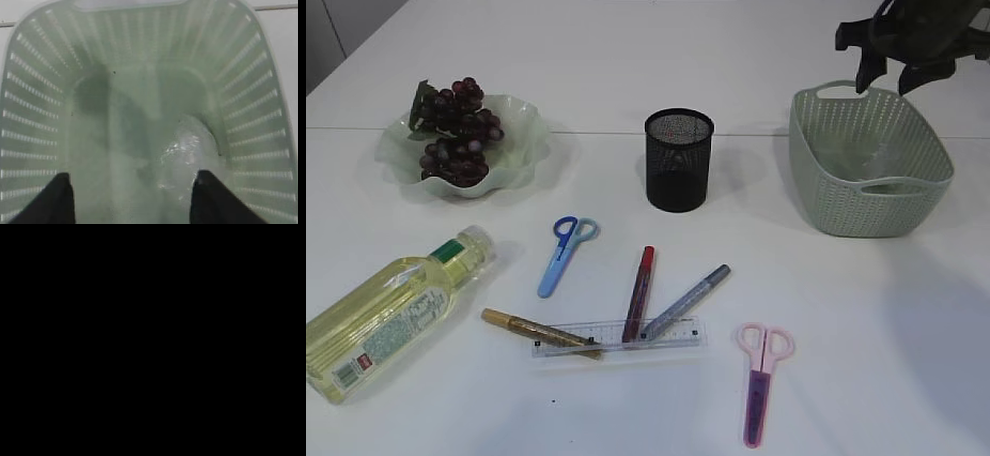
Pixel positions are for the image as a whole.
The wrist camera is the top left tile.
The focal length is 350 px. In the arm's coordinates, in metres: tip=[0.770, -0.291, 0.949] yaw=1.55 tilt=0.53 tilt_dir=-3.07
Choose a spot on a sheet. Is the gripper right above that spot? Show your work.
Sheet: pixel (190, 154)
Going straight down, the gripper lands at: (138, 161)
Offset right in the picture ≈ 0.040 m
Offset up in the picture ≈ 0.006 m
Picture right, in the arm's axes = (cos(yaw), sin(yaw)) = (cos(1.55), sin(1.55)) = (0.021, 1.000)
Picture up, in the arm's axes = (-sin(yaw), cos(yaw)) = (-1.000, 0.021)
Move = offset right × picture right + offset up × picture up = 0.040 × (0.021, 1.000) + 0.006 × (-1.000, 0.021) = (-0.005, 0.040) m
Goal = tip + move = (0.770, -0.291) + (-0.005, 0.040) = (0.765, -0.251) m
Length of the move = √((-0.005)² + 0.040²) = 0.040 m
Lined up (within 0.02 m)? 0.040 ≥ 0.02, so no
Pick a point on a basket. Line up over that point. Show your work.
Basket: pixel (19, 93)
Going straight down, the gripper lands at: (138, 161)
Offset right in the picture ≈ -0.075 m
Offset up in the picture ≈ 0.046 m
Picture right, in the arm's axes = (cos(yaw), sin(yaw)) = (cos(1.55), sin(1.55)) = (0.021, 1.000)
Picture up, in the arm's axes = (-sin(yaw), cos(yaw)) = (-1.000, 0.021)
Move = offset right × picture right + offset up × picture up = -0.075 × (0.021, 1.000) + 0.046 × (-1.000, 0.021) = (-0.048, -0.074) m
Goal = tip + move = (0.770, -0.291) + (-0.048, -0.074) = (0.722, -0.365) m
Length of the move = √((-0.048)² + (-0.074)²) = 0.088 m
Lined up before moving (within 0.02 m)? 0.088 ≥ 0.02, so no
